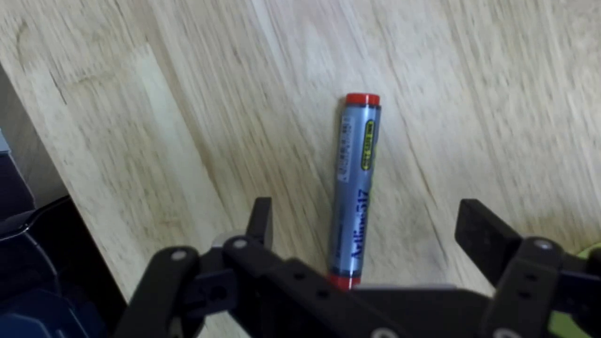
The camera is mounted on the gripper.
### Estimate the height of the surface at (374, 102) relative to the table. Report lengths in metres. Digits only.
0.017

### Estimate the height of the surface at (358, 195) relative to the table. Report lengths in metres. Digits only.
0.018

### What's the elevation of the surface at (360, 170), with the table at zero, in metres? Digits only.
0.019

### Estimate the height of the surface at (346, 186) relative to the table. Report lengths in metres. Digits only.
0.016

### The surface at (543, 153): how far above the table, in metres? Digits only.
0.000

